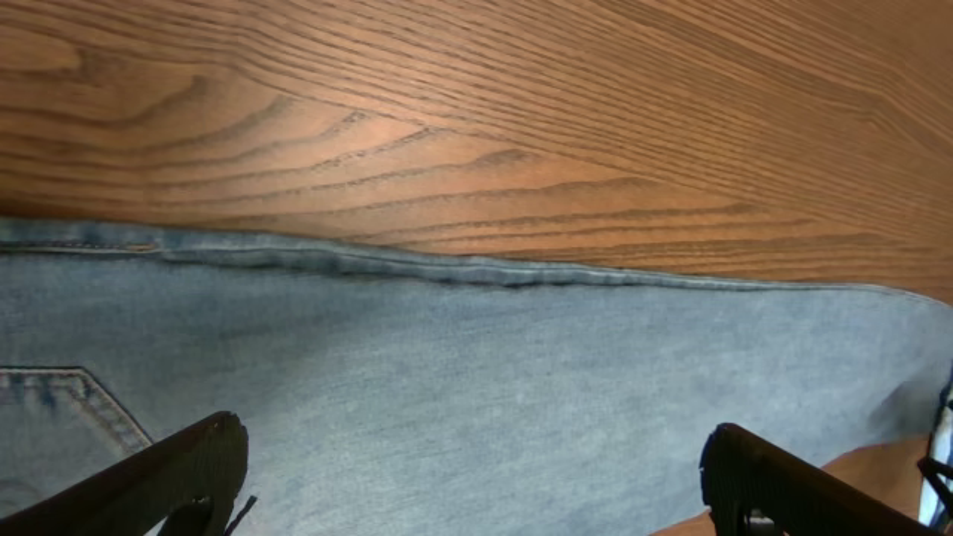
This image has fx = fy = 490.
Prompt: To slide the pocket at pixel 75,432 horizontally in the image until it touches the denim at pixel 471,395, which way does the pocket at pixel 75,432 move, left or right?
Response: right

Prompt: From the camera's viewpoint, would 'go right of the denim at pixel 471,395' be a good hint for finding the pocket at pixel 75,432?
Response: no

